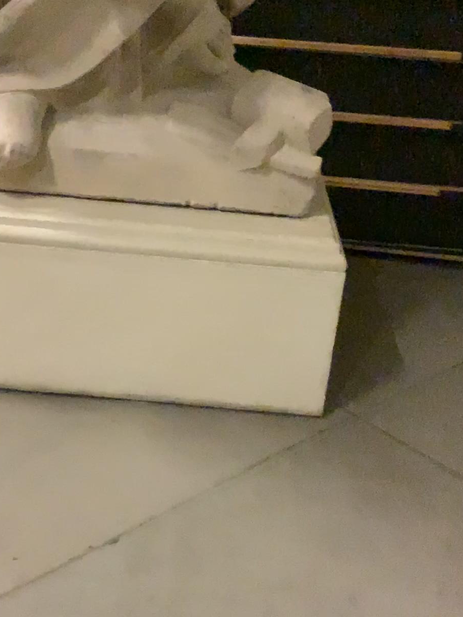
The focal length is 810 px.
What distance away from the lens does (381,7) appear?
316 cm

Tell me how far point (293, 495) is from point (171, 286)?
58 centimetres

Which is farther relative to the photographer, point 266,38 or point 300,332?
point 266,38

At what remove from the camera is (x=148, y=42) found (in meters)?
2.14

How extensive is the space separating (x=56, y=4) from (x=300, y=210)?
0.76 metres

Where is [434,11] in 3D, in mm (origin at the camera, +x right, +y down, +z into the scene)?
(790, -1155, 3173)

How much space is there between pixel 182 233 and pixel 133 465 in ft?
1.87

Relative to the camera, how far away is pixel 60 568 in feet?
5.19

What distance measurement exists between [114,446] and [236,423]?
0.32m

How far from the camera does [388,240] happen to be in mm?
3338

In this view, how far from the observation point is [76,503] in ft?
5.80

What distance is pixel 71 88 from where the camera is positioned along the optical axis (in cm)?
204

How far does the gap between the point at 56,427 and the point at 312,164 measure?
3.04 ft

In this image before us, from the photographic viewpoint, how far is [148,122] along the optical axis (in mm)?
2045

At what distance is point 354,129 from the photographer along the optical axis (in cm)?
322

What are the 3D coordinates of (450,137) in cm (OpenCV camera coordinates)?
(88, -69, 329)

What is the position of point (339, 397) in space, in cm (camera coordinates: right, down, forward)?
(30, 25, 226)

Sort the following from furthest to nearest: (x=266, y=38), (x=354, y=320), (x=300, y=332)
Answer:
(x=266, y=38) > (x=354, y=320) > (x=300, y=332)

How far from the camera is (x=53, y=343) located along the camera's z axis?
82.2 inches

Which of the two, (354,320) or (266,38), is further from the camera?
(266,38)

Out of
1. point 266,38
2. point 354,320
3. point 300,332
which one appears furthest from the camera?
point 266,38

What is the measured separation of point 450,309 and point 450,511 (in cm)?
116
